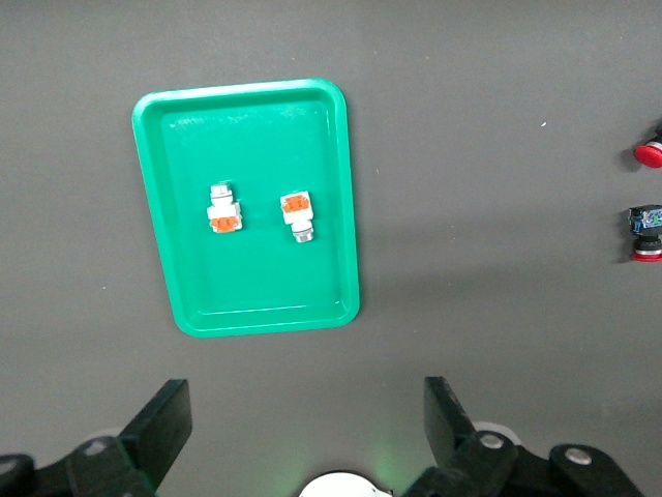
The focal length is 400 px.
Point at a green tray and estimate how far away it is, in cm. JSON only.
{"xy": [270, 139], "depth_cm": 52.4}
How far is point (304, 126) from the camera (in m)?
0.521
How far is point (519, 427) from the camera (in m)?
0.666
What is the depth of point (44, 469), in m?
0.105
